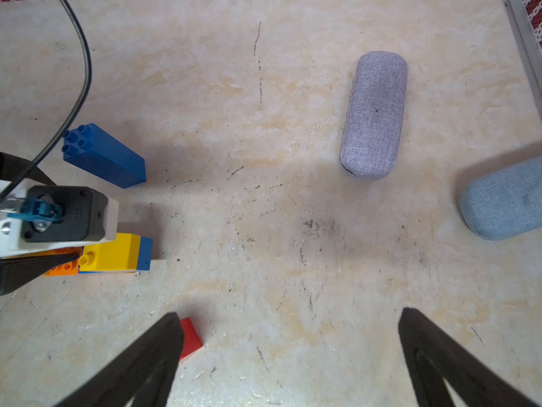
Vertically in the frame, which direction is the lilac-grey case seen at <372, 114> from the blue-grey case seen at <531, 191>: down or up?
up
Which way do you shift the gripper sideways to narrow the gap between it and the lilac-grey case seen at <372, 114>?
right
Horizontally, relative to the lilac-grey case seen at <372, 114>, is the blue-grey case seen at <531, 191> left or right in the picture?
right
